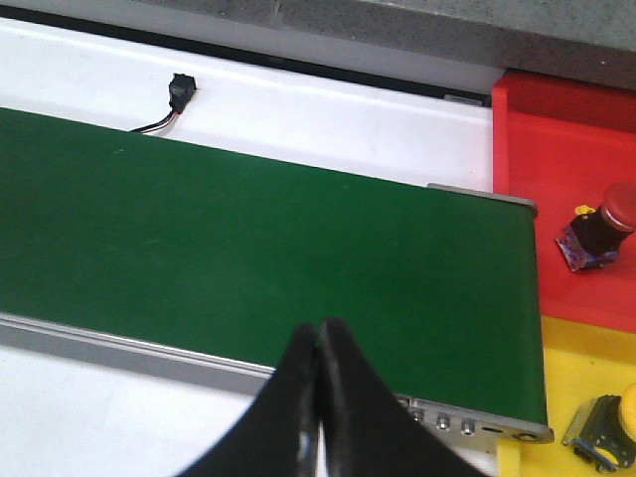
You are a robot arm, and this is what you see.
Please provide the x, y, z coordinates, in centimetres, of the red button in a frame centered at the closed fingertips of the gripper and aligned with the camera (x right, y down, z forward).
(21.0, -5.2, 22.9)
